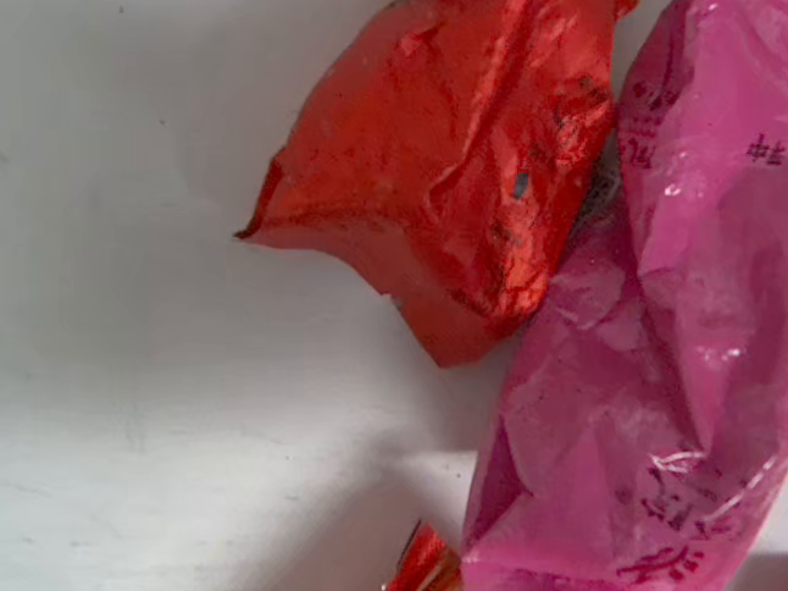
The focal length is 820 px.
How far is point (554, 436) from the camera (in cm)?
14.0
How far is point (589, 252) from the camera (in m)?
0.162
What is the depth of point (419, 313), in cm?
15.9
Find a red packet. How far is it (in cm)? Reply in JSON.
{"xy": [433, 166], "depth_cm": 13.4}
